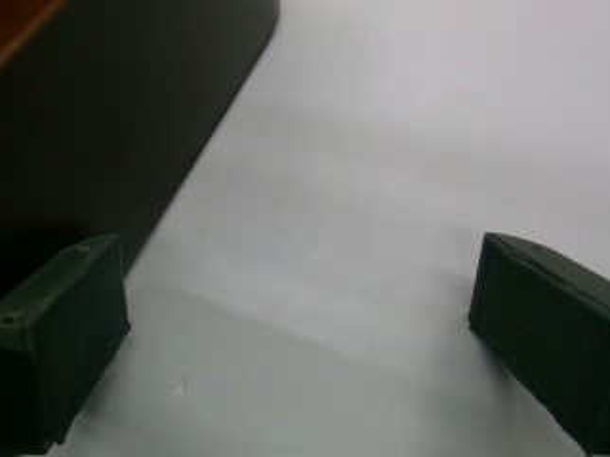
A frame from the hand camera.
1. Which is closer to the camera if you compare the dark brown tray located at (x=52, y=122) and the bare white table located at (x=433, y=143)? Reply in plain English.
It looks like the dark brown tray is nearer.
2. For this image, is the camera closer to pixel (x=241, y=324) or not, when compared with pixel (x=12, y=147)?
nope
3. How far does pixel (x=29, y=381) lie from the point of view of this shot (centimeters)? Reply in plain English.
That's 6.0 centimetres.
4. Tell me whether pixel (x=145, y=204) is closer to the camera than pixel (x=182, y=438).
nope
5. Give me the range from the camera to pixel (x=317, y=351). Give it in centimeters. Reply in plain English.
I'd estimate 12.4 centimetres.
6. Quick one: depth of pixel (x=214, y=250) (centimeters)? Reply in plain English.
Somewhere near 14.1 centimetres.
